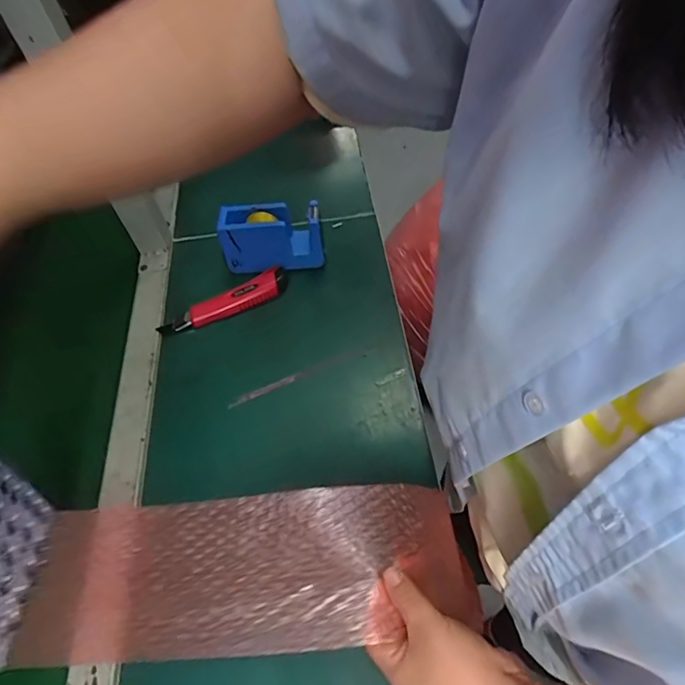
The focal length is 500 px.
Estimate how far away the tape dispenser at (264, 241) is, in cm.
66.0
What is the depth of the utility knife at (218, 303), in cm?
64.0
